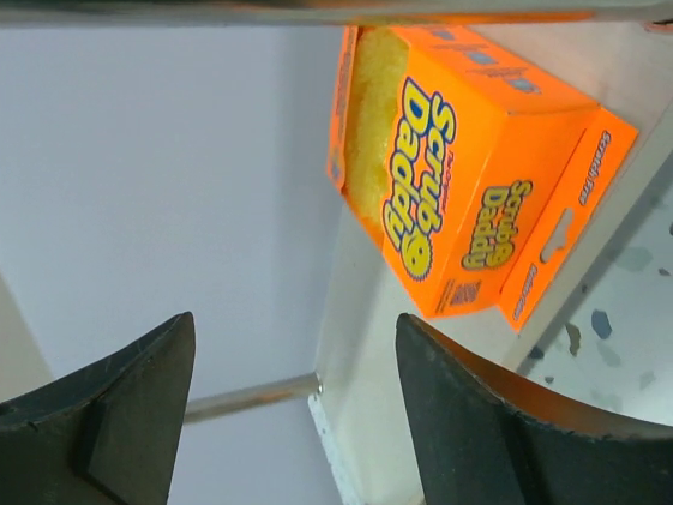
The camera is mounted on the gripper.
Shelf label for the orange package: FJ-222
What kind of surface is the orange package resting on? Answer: It is resting on a pale, plain shelf.
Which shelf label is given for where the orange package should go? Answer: Shelf label FJ-222
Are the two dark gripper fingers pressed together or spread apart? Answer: The gripper fingers are spread apart.
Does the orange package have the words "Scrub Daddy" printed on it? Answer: Yes, "Scrub Daddy" is printed on the package.
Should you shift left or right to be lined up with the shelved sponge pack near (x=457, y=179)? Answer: right
